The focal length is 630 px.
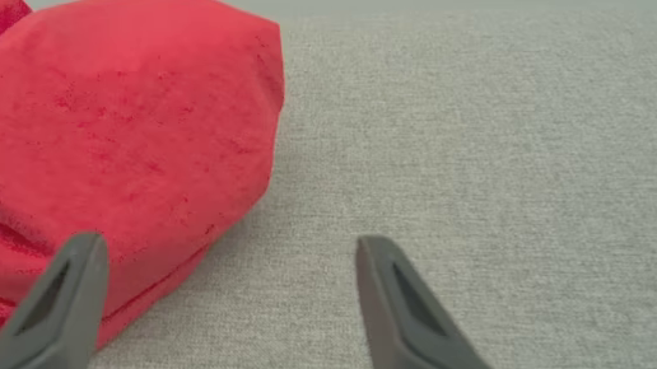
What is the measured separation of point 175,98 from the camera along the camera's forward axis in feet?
0.62

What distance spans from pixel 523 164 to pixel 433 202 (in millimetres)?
45

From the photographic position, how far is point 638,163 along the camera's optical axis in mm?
273

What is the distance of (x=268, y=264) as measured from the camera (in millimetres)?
219

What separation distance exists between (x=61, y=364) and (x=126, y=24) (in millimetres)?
140

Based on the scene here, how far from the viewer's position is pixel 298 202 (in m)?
0.24

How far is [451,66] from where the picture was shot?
34.1 centimetres

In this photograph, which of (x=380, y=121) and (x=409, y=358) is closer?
(x=409, y=358)

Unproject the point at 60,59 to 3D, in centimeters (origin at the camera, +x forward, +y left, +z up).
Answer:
(17.1, 7.6, 3.6)

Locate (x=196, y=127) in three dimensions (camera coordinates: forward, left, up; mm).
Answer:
(194, 41, 18)

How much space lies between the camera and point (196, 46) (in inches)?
7.68

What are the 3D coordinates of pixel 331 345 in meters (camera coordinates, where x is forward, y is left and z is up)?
(0.195, -0.001, -0.049)

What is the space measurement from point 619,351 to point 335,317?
0.08m

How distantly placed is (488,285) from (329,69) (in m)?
0.16

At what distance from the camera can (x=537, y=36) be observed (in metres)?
0.38

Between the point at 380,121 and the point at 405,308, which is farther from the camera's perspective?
the point at 380,121

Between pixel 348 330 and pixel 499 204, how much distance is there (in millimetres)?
84

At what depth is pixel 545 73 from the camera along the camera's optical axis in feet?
1.10

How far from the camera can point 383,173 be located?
0.26 meters

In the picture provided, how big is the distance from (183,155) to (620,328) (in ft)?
0.47
